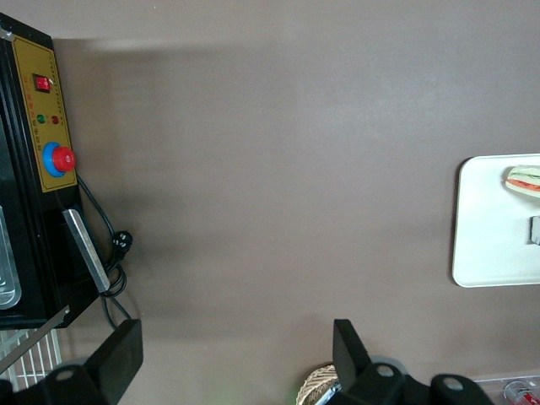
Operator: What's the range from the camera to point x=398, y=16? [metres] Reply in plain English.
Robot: The depth is 0.551 m.
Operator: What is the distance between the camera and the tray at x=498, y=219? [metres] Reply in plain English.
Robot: 0.628 m or so.
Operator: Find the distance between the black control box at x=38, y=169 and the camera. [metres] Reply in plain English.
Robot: The depth is 0.477 m.
